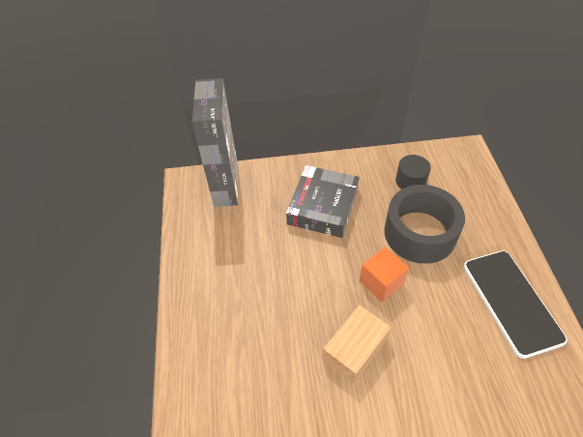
> Find the depth of the phone at [514, 305]. Round it. Reply in plain English.
The phone at [514, 305] sits 61 cm from the camera.
> Estimate the distance that separates the box at [323, 201] and the phone at [514, 305]. Round it. Reply in plain English.
The distance separating the box at [323, 201] and the phone at [514, 305] is roughly 29 cm.
> Depth of the box at [323, 201] from the viewer? Round it. Reply in plain English.
The box at [323, 201] appears at a camera distance of 70 cm.
> Find the distance between the block at [356, 343] and the camera. Round it. Reply in plain English.
From where the picture was taken, the block at [356, 343] is about 56 cm away.
> Taking the point at [541, 400] as the reference, how far behind it is the point at [356, 141] in depth? Round it. Reply in plain English.
Seen from the camera, the point at [356, 141] lies further off than the point at [541, 400] by about 75 cm.
> Depth-wise, which is further back, the point at [297, 198] or the point at [335, 360]? Reply in plain English.
Of the point at [297, 198] and the point at [335, 360], the one with the larger depth is the point at [297, 198].
> What is the distance between the camera and the point at [223, 124]? Round it. Reply in plain English.
From the viewpoint of this photo, the point at [223, 124] is 62 cm away.
